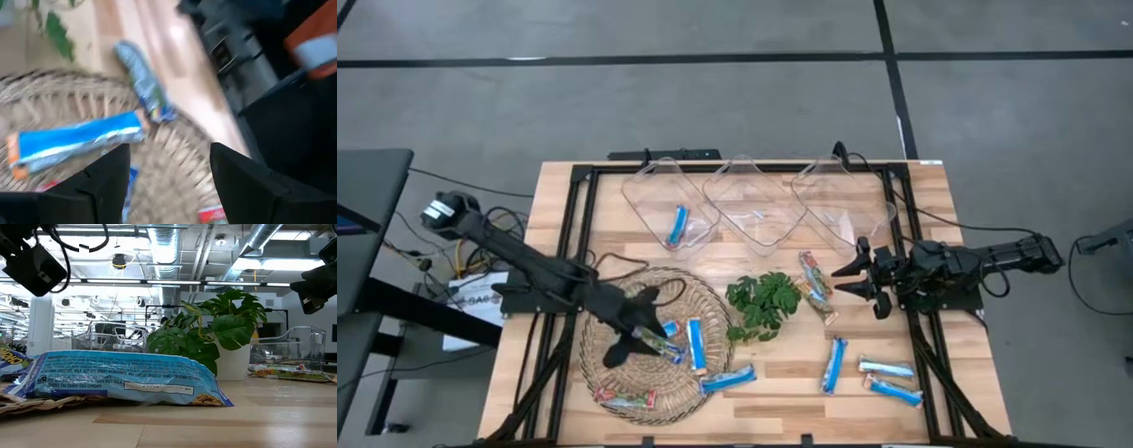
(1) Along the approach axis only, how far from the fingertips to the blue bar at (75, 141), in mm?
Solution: 90
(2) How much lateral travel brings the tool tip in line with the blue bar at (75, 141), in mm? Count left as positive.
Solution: 85
